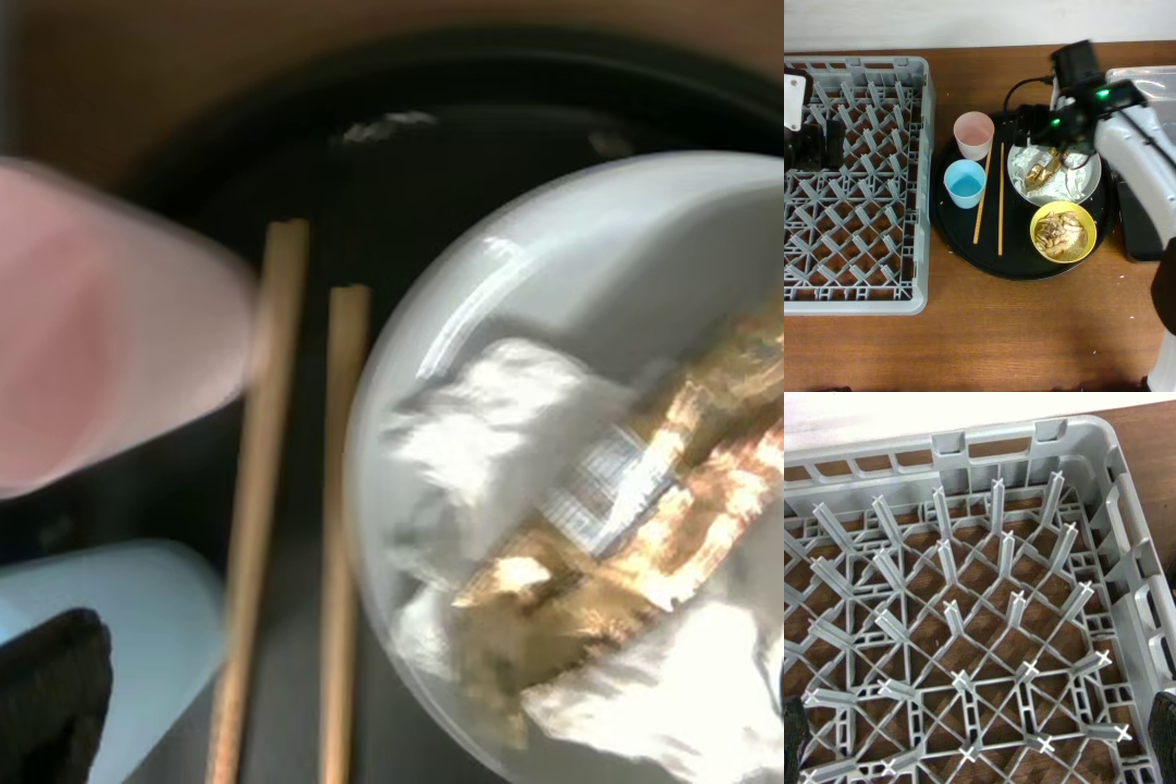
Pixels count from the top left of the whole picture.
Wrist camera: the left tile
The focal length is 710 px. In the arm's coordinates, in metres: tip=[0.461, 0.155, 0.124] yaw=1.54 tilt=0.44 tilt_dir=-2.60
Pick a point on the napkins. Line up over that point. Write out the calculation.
Napkins: at (470, 470)
Where the gripper would land: (543, 486)
Offset right in the picture ≈ -0.023 m
Offset up in the picture ≈ 0.002 m
Picture right, in the arm's axes = (cos(yaw), sin(yaw)) = (cos(1.54), sin(1.54)) = (0.031, 1.000)
Picture up, in the arm's axes = (-sin(yaw), cos(yaw)) = (-1.000, 0.031)
Move = offset right × picture right + offset up × picture up = -0.023 × (0.031, 1.000) + 0.002 × (-1.000, 0.031) = (-0.003, -0.023) m
Goal = tip + move = (0.461, 0.155) + (-0.003, -0.023) = (0.458, 0.132) m
Distance to move = √((-0.003)² + (-0.023)²) = 0.023 m
Lined up before the move (within 0.02 m)? 0.023 ≥ 0.02, so no
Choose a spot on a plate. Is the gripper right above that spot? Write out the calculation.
Plate: at (667, 240)
Where the gripper would land: (543, 486)
Offset right in the picture ≈ 0.034 m
Offset up in the picture ≈ 0.072 m
Picture right, in the arm's axes = (cos(yaw), sin(yaw)) = (cos(1.54), sin(1.54)) = (0.031, 1.000)
Picture up, in the arm's axes = (-sin(yaw), cos(yaw)) = (-1.000, 0.031)
Move = offset right × picture right + offset up × picture up = 0.034 × (0.031, 1.000) + 0.072 × (-1.000, 0.031) = (-0.071, 0.036) m
Goal = tip + move = (0.461, 0.155) + (-0.071, 0.036) = (0.390, 0.191) m
Distance to move = √((-0.071)² + 0.036²) = 0.080 m
Lined up (within 0.02 m)? 0.080 ≥ 0.02, so no
